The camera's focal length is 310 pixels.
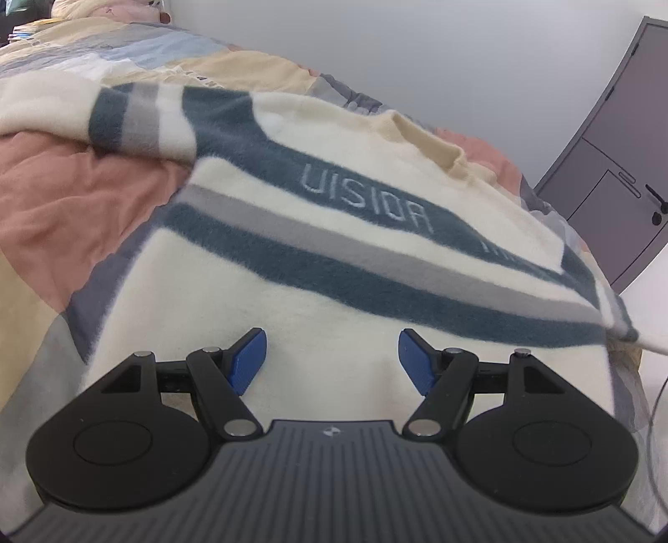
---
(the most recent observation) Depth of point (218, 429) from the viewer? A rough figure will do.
60 millimetres
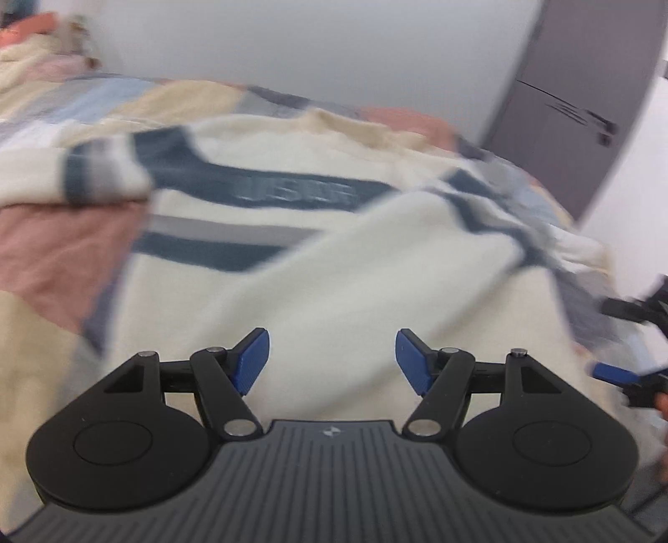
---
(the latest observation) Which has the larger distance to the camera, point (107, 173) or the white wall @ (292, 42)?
the white wall @ (292, 42)
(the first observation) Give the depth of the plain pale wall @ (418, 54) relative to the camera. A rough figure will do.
1205 millimetres
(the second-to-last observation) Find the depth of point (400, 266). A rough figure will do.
222 millimetres
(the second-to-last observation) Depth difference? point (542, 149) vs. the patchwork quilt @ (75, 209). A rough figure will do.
1176 millimetres
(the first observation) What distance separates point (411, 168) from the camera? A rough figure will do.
393 millimetres
